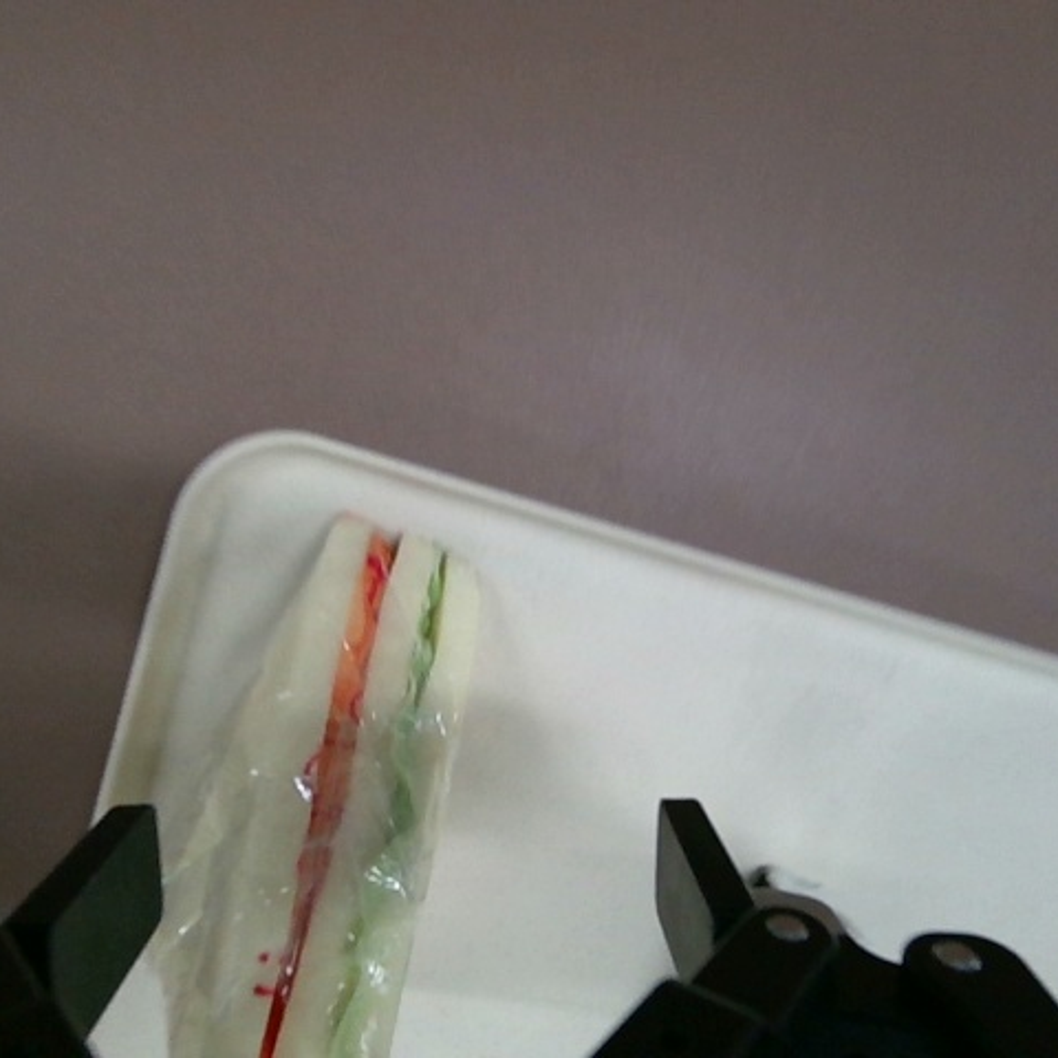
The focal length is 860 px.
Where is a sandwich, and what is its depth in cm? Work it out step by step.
Position in the image: (347, 805)
Edges: (215, 776), (439, 826)
Size in pixels = sqrt((439 - 215)^2 + (826 - 776)^2) = 230 px
True size ≈ 6.4 cm
Distance = focal length * true size / size in pixels = 860 * 6.4 / 230 = 23.9 cm
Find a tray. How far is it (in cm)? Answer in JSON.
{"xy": [785, 684], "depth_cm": 28.0}
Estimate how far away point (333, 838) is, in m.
0.228
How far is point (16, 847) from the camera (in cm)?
26.4
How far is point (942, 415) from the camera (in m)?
0.279
